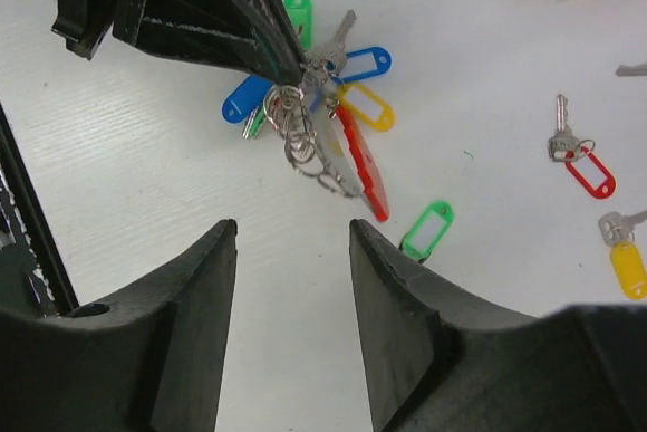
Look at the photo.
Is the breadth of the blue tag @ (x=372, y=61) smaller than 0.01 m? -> no
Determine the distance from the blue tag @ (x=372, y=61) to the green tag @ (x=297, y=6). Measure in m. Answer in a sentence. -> The segment joining the blue tag @ (x=372, y=61) and the green tag @ (x=297, y=6) has a length of 0.069 m.
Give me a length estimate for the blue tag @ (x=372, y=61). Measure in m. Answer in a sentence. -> Tip to tip, the blue tag @ (x=372, y=61) measures about 0.037 m.
